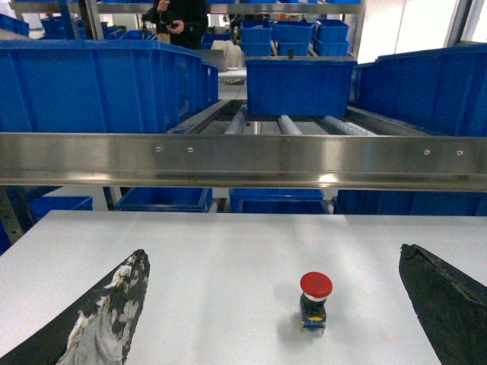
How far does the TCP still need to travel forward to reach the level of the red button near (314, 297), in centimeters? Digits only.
16.6

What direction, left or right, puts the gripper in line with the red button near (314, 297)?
right

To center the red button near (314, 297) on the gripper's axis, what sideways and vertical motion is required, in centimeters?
right by 6.7, then down by 22.0

